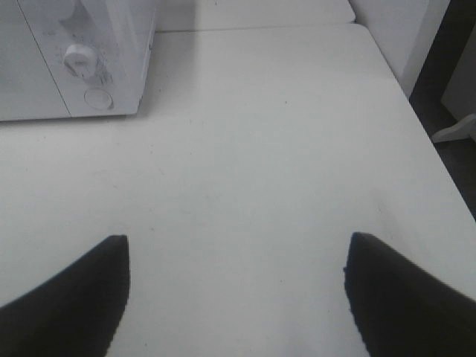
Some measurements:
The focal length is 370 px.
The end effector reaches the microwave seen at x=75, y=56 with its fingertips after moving 7.1 inches to the left, 1.4 inches up and 13.9 inches forward.
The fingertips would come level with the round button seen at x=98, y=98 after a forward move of 15.8 inches.
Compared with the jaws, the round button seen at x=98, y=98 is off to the left.
